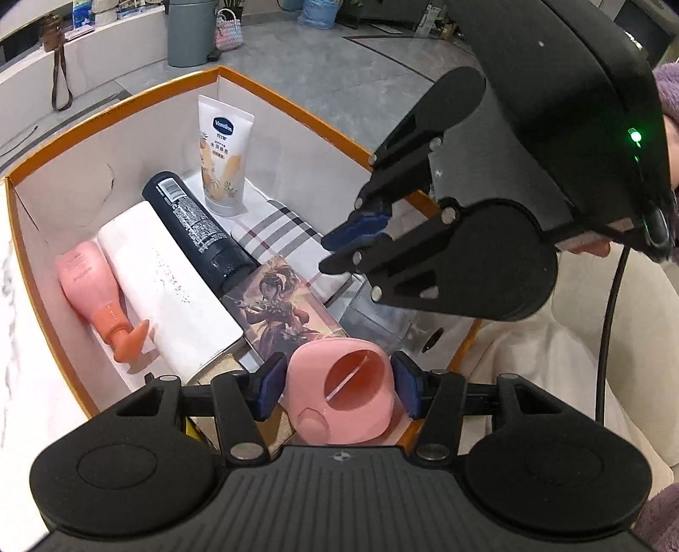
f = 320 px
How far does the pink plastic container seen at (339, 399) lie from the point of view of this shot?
Approx. 13.3 cm.
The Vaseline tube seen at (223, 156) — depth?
Approx. 23.2 cm.
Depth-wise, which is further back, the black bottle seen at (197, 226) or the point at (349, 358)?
The black bottle seen at (197, 226).
